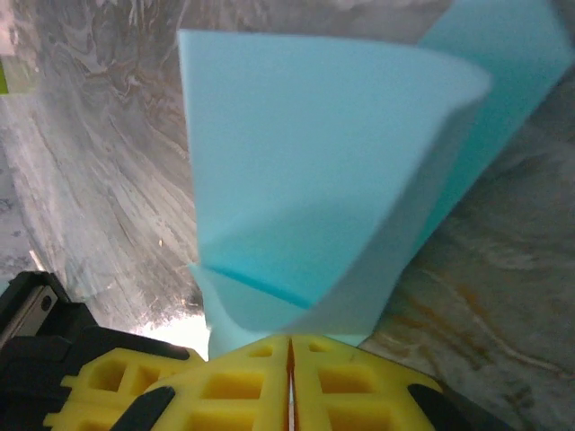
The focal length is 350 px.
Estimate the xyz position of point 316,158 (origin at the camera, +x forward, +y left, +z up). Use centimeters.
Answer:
(7.1, -0.6, 1.2)

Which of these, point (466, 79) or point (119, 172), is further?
point (119, 172)

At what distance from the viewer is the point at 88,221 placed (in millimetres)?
244

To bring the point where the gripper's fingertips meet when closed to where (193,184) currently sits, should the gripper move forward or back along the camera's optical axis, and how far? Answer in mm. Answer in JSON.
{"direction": "forward", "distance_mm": 19}

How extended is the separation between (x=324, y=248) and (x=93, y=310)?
0.317 meters

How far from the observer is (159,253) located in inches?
6.19

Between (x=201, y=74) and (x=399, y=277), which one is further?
(x=201, y=74)

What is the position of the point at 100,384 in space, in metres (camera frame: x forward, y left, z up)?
(0.114, 0.062, -0.056)

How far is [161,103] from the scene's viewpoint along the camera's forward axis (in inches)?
4.70

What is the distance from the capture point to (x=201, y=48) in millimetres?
91

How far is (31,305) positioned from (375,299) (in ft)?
0.445

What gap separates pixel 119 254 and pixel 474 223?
202 millimetres

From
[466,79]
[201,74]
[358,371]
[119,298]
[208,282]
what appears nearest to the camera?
[466,79]

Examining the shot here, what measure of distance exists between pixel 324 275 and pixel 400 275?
18mm

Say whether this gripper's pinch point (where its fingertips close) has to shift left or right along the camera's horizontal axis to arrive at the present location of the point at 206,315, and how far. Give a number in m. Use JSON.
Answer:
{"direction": "left", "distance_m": 0.033}

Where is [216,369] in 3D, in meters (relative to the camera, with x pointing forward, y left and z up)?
(0.071, 0.015, -0.031)

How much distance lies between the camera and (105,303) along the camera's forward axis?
274 mm

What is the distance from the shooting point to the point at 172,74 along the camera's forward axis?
0.108 metres

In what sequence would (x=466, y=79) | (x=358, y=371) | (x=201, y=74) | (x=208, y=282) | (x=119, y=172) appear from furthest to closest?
(x=119, y=172)
(x=208, y=282)
(x=201, y=74)
(x=358, y=371)
(x=466, y=79)

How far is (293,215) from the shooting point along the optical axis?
81 millimetres

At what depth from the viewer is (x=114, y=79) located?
14.4cm

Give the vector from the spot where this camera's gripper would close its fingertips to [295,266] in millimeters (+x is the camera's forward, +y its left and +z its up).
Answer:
(-8, -1, 23)

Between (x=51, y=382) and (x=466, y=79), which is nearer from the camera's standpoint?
(x=466, y=79)

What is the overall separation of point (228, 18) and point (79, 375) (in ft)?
0.378

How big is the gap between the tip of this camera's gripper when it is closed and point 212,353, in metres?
0.058

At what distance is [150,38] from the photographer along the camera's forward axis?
113mm

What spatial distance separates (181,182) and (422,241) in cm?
8.8
